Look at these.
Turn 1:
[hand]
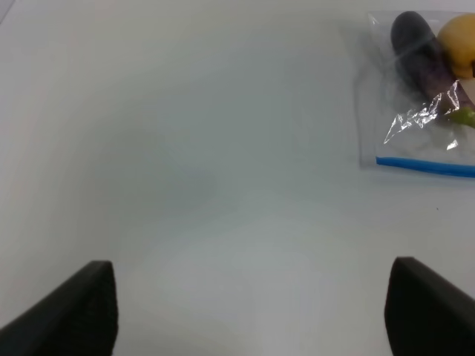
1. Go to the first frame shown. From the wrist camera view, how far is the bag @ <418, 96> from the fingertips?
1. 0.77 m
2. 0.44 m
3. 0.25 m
2.
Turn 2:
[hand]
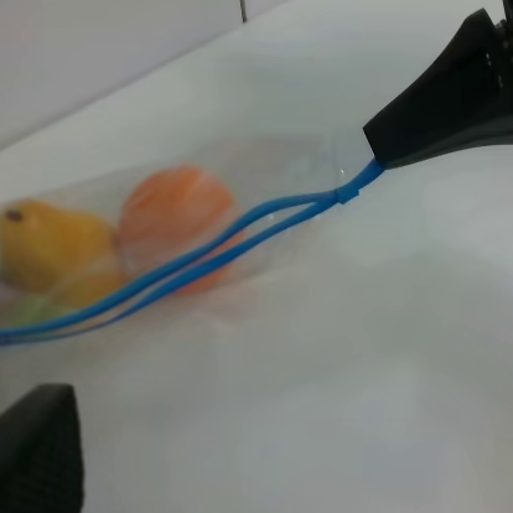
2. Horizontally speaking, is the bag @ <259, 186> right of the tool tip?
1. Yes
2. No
2.
